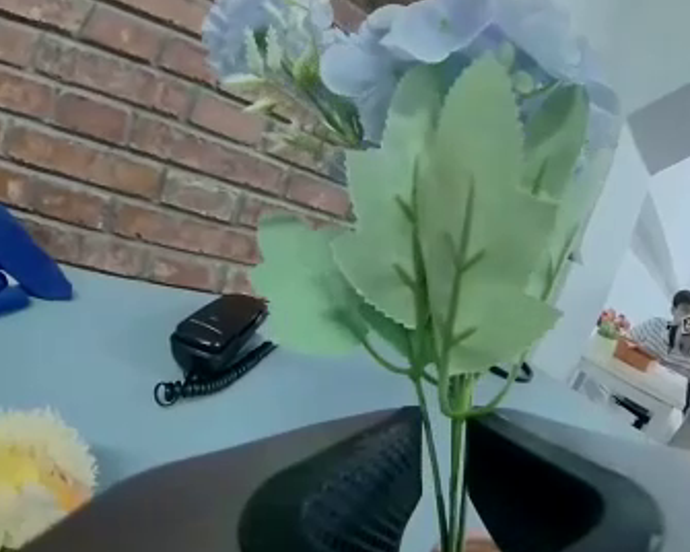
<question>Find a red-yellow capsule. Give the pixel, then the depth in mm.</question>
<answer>I don't see any red-yellow capsule in this image.</answer>
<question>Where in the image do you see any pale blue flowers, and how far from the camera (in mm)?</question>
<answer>(458, 21), 74 mm</answer>
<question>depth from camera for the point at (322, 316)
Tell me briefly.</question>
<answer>About 107 mm.</answer>
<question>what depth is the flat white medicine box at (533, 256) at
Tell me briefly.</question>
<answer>I can't spot any flat white medicine box.</answer>
